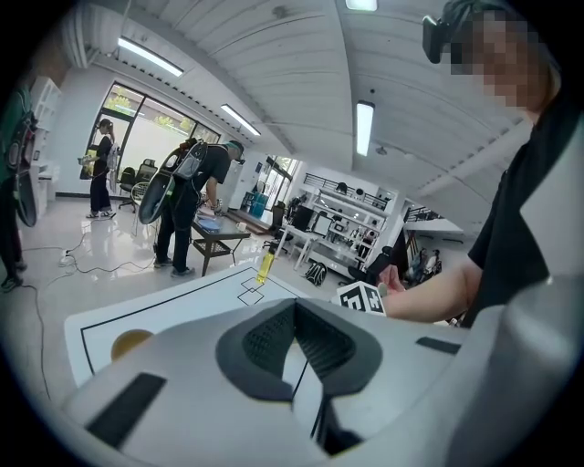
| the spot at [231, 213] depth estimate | 4.588 meters. |
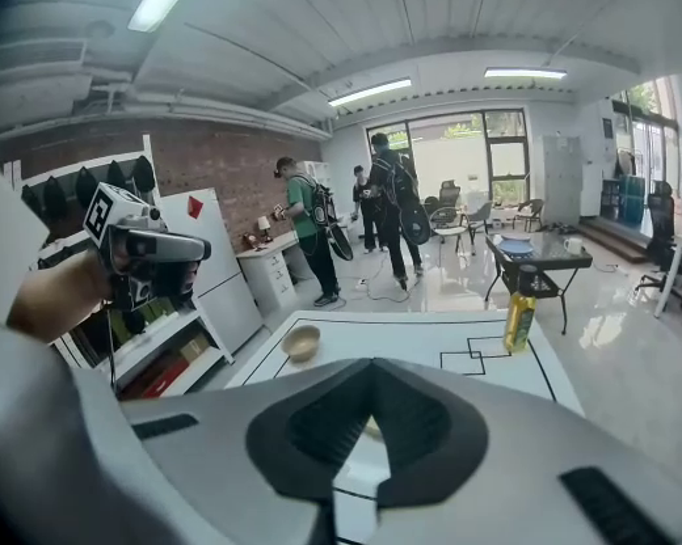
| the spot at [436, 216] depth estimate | 3.271 meters. |
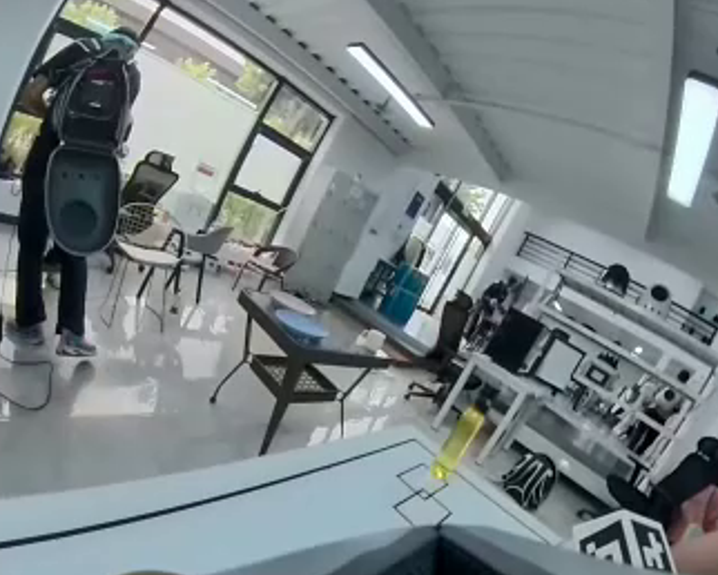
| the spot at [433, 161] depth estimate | 4.882 meters. |
